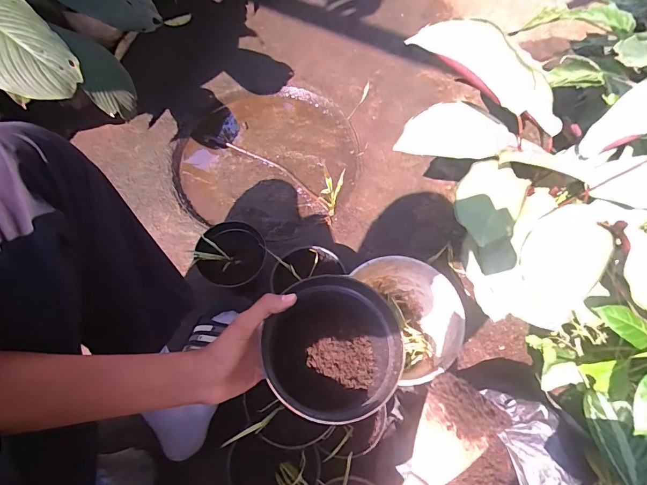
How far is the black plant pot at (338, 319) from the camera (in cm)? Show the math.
Endpoints: (331, 275), (331, 425)
Physical size ≈ 17.0 cm
Size in pixels = 425 - 275 = 150 px
Focal length ≈ 390 px
Distance = focal length · physical size / size in pixels = 390 · 17.0 / 150 = 44.2 cm
